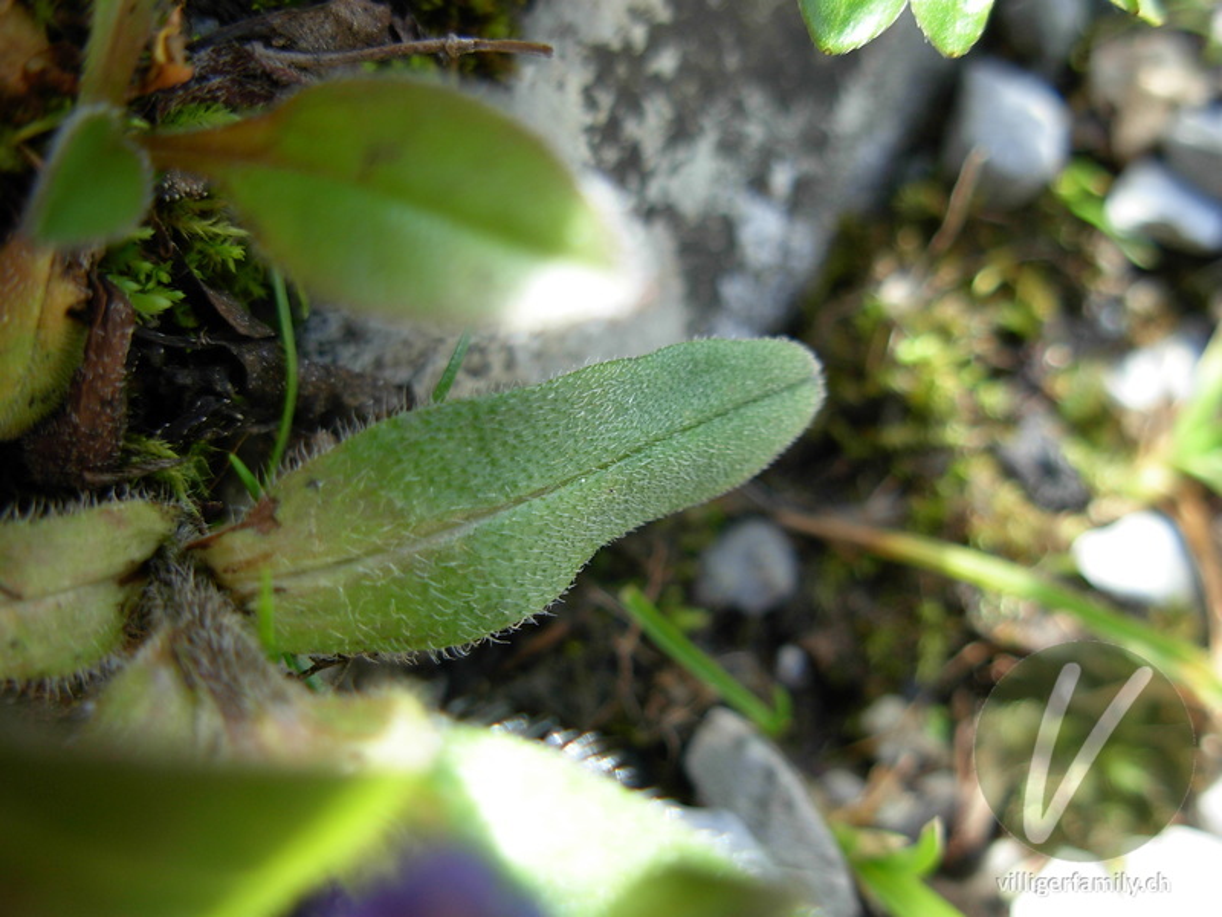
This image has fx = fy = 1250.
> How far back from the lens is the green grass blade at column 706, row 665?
10 centimeters
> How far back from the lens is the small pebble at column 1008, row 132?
12 centimeters
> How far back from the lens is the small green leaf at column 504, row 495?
7 centimeters
